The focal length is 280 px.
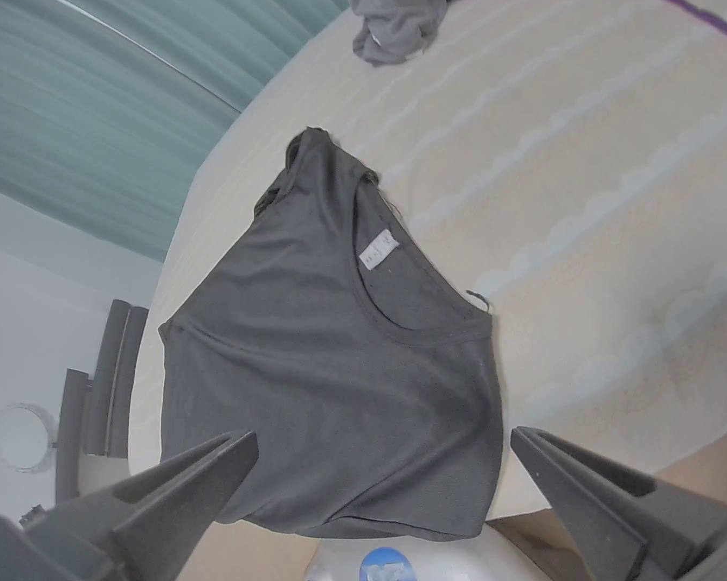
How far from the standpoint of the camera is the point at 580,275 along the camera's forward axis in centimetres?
12.8

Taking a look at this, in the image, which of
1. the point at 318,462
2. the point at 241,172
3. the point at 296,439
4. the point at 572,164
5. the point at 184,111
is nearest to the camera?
the point at 572,164

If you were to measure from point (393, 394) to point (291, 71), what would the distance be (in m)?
1.084

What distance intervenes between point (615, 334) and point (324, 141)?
35.2cm

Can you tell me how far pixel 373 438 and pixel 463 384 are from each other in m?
0.072

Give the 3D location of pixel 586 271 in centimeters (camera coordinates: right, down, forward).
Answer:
(12.2, -1.1, 12.7)

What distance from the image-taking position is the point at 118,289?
1906 mm

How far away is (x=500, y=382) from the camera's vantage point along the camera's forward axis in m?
0.140

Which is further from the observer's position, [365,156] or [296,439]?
[365,156]

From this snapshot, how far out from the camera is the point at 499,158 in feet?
0.606

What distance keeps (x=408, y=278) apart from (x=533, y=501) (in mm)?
164

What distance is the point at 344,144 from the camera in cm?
33.6

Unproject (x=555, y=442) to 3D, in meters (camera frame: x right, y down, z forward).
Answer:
(0.058, 0.046, 0.067)

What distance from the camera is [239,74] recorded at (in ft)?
3.993

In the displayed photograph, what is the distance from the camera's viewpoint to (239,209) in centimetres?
51.1

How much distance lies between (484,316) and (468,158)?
0.132 meters

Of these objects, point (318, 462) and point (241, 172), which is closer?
point (318, 462)

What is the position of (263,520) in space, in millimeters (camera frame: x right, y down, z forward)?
(-102, 228, 220)

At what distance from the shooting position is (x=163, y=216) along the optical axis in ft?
6.282

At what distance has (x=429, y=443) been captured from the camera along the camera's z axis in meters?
0.149

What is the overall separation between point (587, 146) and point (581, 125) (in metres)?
0.021

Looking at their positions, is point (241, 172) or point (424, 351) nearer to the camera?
point (424, 351)

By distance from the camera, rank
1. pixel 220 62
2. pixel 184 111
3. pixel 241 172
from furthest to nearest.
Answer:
1. pixel 184 111
2. pixel 220 62
3. pixel 241 172
